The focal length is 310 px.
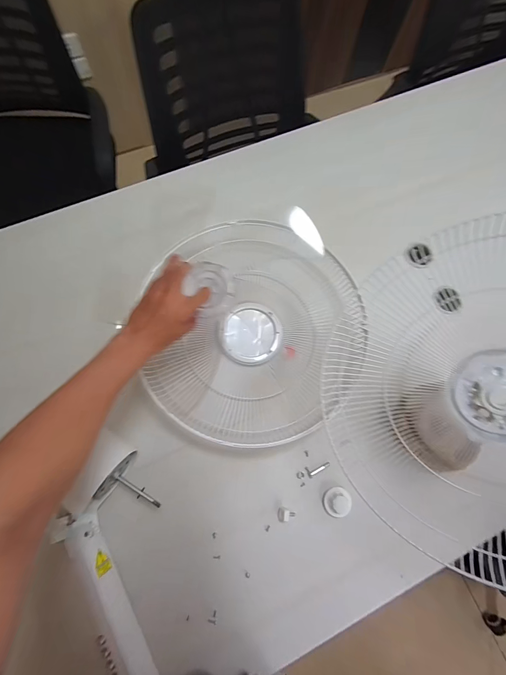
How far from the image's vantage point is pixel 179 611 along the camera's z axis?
0.532 meters

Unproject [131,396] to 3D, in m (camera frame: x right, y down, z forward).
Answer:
(-0.231, 0.112, 0.597)

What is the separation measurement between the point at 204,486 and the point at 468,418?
45.6cm

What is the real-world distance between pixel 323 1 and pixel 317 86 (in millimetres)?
307

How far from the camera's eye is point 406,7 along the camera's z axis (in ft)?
4.732

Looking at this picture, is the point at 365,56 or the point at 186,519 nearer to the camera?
the point at 186,519

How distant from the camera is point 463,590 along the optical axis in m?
1.188

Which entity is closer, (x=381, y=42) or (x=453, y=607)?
(x=453, y=607)

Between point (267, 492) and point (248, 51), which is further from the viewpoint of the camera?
point (248, 51)

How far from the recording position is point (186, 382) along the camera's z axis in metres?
0.624

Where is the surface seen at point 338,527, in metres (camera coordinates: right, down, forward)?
(0.158, 0.350, 0.581)

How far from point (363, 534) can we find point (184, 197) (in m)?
0.759

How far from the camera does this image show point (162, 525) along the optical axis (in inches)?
22.55

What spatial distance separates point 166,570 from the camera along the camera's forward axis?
1.808 feet

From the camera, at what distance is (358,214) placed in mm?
735

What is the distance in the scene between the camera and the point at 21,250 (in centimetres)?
73.9

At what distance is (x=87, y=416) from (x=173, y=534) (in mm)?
375

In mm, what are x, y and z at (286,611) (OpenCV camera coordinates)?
(58, 475, 546)

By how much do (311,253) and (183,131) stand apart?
0.501 meters

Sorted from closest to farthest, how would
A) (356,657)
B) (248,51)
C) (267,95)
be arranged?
(248,51), (267,95), (356,657)

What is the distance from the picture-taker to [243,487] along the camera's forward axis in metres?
0.595

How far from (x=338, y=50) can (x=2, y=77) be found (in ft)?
4.496

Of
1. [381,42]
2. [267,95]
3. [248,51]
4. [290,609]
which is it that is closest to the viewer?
[290,609]
